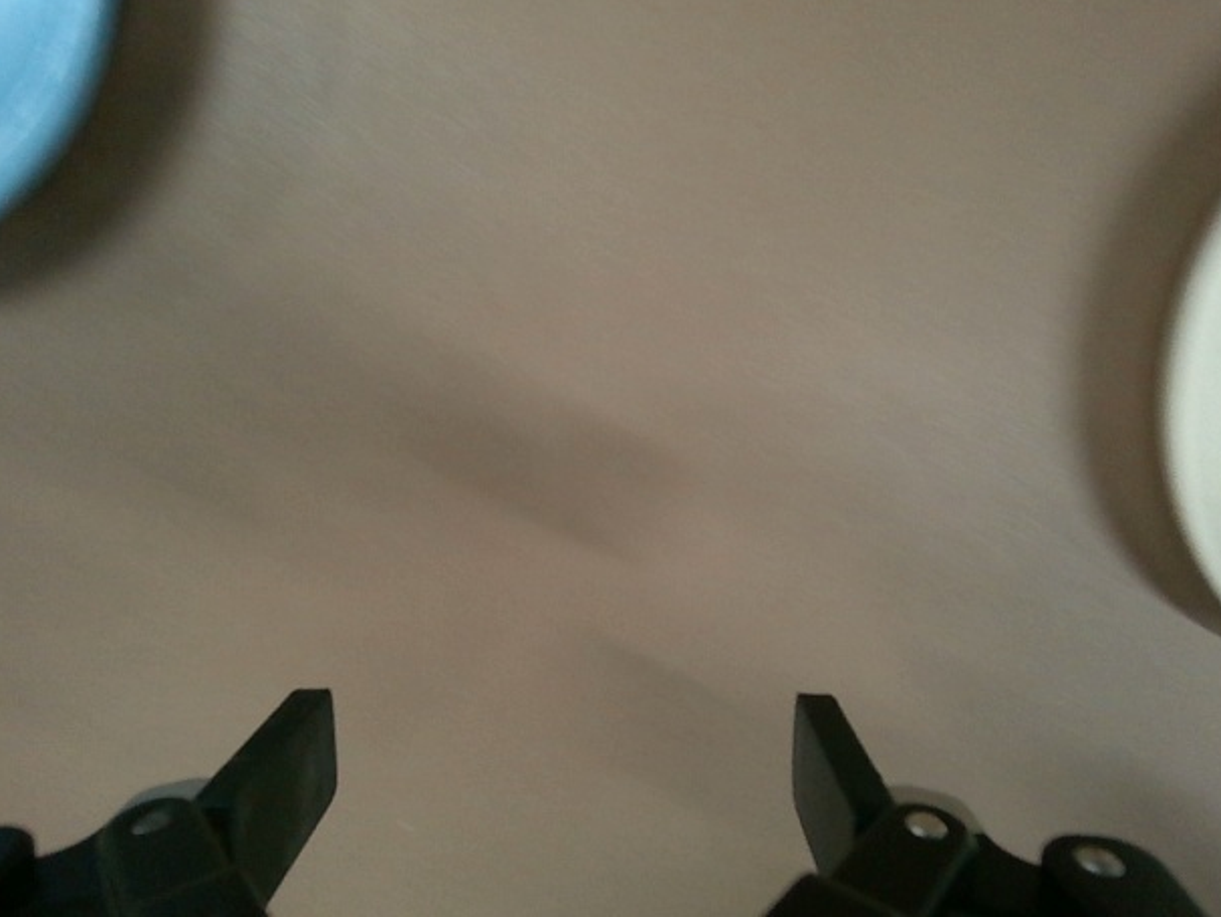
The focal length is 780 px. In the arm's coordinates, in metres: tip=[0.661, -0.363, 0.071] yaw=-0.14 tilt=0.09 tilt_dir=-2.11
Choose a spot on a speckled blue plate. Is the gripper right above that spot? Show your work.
Speckled blue plate: at (39, 9)
Spot straight below the gripper: (587, 604)
Gap right in the image ~ -0.135 m
Gap up in the image ~ 0.167 m
Image right, in the arm's axes = (cos(yaw), sin(yaw)) = (cos(-0.14), sin(-0.14)) = (0.990, -0.140)
Image up, in the arm's axes = (-sin(yaw), cos(yaw)) = (0.140, 0.990)
Move = gap right * image right + gap up * image up = -0.135 * (0.990, -0.140) + 0.167 * (0.140, 0.990) = (-0.110, 0.184) m
New position = tip + move = (0.661, -0.363) + (-0.110, 0.184) = (0.551, -0.179) m
Distance to move = sqrt((-0.110)**2 + 0.184**2) = 0.214 m
Lined up (within 0.02 m)? 0.214 >= 0.02, so no
